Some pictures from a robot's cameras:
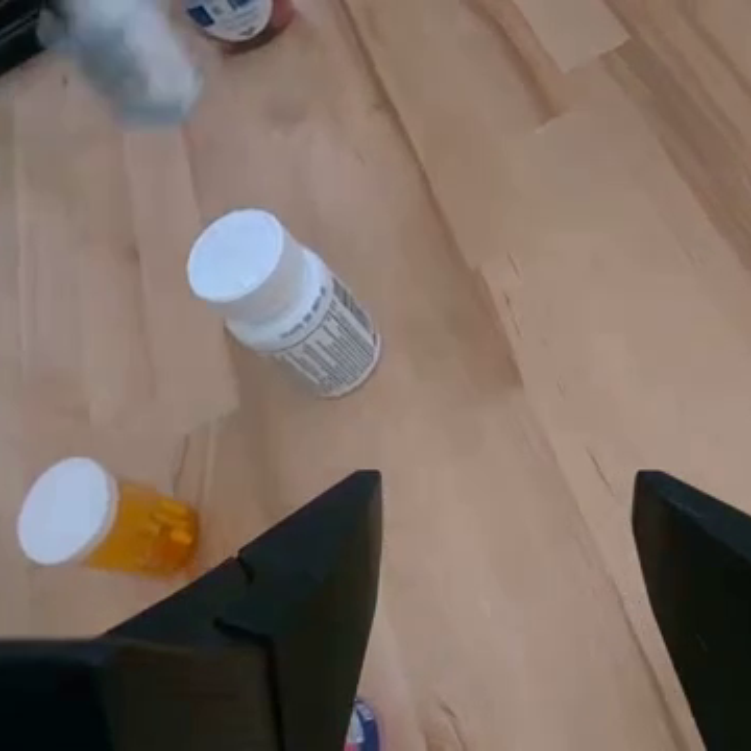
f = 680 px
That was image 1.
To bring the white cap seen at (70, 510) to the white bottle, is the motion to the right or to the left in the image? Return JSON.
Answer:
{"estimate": "right"}
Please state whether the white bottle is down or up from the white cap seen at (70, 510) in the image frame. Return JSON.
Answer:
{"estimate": "up"}
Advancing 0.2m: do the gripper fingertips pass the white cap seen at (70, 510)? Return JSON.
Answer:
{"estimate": true}
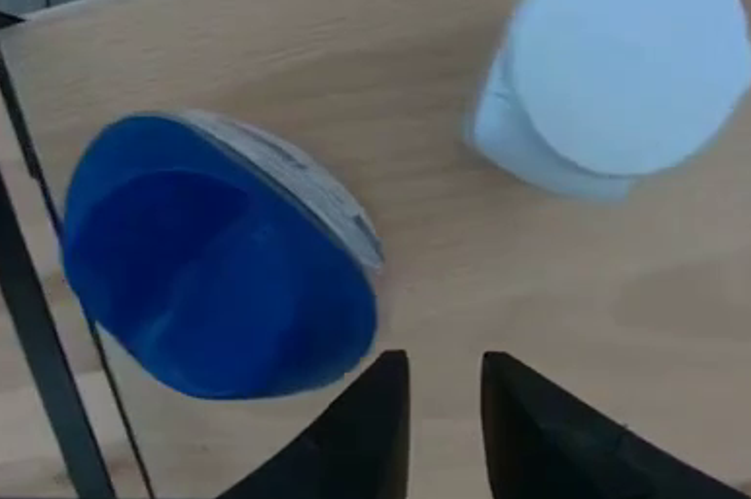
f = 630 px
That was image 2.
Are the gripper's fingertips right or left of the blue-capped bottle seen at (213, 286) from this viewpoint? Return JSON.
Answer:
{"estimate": "right"}
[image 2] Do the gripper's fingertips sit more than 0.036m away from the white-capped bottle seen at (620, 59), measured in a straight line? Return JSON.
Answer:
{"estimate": true}
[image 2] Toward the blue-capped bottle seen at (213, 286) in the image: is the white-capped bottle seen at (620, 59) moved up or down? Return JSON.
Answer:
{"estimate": "down"}
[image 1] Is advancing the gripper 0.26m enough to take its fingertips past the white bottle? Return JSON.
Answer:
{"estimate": true}
